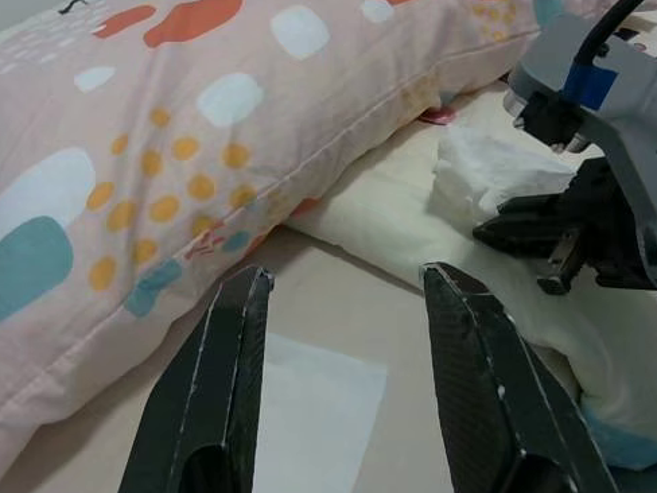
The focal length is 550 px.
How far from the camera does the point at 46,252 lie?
0.887ft

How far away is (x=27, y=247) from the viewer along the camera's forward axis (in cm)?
27.1

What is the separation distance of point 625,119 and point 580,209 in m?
0.060

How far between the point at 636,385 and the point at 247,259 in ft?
0.821

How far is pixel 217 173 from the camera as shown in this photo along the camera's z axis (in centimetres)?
30.6

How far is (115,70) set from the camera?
0.335m

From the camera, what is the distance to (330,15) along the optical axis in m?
0.366

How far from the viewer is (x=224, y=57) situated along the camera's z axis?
337mm

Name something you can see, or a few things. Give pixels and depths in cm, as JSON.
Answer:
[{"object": "flat paper sheet", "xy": [308, 422], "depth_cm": 29.7}]

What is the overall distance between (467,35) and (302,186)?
0.615 feet

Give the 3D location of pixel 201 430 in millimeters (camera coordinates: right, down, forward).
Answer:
(-16, 23, 68)

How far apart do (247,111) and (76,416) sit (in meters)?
0.202

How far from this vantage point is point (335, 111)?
1.133 feet

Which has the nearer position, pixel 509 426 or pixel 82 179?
pixel 509 426

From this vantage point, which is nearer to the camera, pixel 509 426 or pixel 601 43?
pixel 509 426

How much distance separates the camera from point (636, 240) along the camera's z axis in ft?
0.834

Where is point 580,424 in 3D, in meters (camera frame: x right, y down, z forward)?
(0.032, 0.022, 0.071)

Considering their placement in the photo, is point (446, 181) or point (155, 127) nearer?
point (155, 127)
